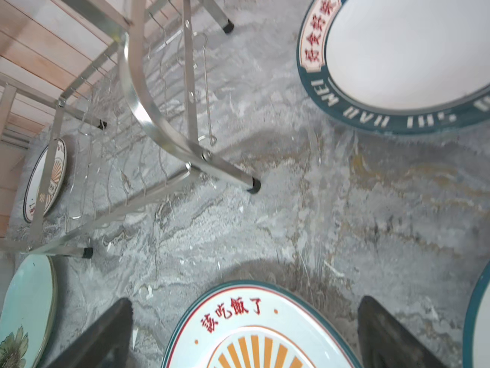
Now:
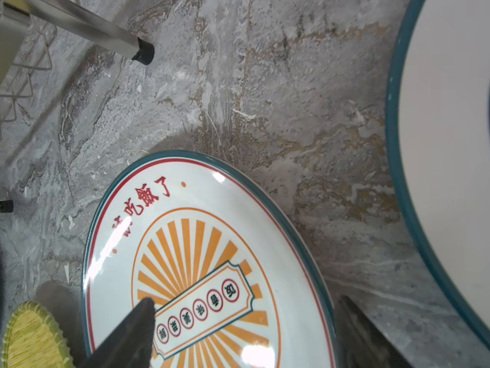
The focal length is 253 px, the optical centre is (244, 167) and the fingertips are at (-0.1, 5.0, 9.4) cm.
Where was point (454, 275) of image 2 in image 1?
out of view
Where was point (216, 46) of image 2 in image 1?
[316, 207]
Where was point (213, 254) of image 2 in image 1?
out of view
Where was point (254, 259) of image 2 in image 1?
out of view
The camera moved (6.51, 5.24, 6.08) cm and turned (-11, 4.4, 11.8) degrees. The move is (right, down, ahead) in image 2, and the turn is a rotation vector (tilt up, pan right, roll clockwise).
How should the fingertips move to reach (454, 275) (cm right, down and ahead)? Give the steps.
In image 1: out of view, so can't triangulate
Estimated depth ≈ 8.5 cm
Right of the camera ≈ 7.1 cm
Down from the camera ≈ 3.4 cm
Offset = (right, down, depth) - fingertips = (7.1, 3.4, 8.5) - (-0.1, 5.0, 9.4) = (7.2, -1.6, -0.9) cm
Would closing now pinch that exact spot? no
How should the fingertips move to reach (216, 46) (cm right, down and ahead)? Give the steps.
In image 1: (316, 207)
Lens distortion: small, but non-square pixels can throw off triangulation
Estimated depth ≈ 16.5 cm
Right of the camera ≈ -1.8 cm
Down from the camera ≈ -7.4 cm
Offset = (right, down, depth) - fingertips = (-1.8, -7.4, 16.5) - (-0.1, 5.0, 9.4) = (-1.7, -12.4, 7.1) cm
Would closing now pinch that exact spot? no
